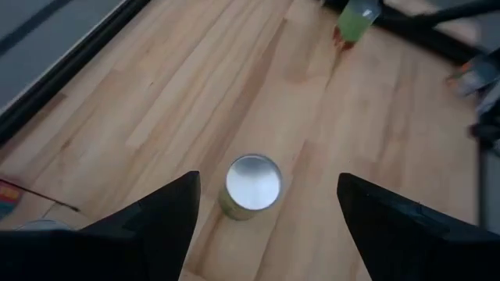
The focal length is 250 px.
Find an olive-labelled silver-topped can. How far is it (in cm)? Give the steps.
Pixel: (248, 194)
Edge pixels: (226, 178), (277, 198)
Span in the image = √((277 - 226)² + (198 - 178)²) = 55 px
Real span ≈ 6.3 cm
Distance = focal length · real span / span in the image = 250 · 6.3 / 55 = 28.6 cm
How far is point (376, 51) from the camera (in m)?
0.571
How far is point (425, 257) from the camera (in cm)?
6.3
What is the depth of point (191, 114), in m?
0.417
